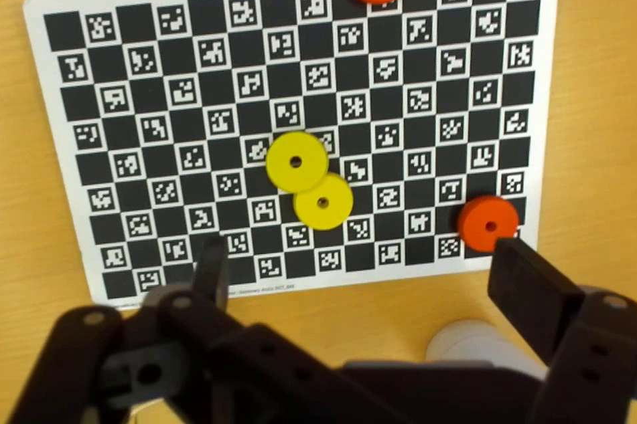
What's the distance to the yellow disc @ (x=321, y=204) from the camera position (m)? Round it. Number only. 0.31
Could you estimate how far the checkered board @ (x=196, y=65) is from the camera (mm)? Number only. 284
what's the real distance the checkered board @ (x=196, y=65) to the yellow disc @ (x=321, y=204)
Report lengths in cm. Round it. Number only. 11
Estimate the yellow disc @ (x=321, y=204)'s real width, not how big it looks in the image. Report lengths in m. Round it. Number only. 0.04
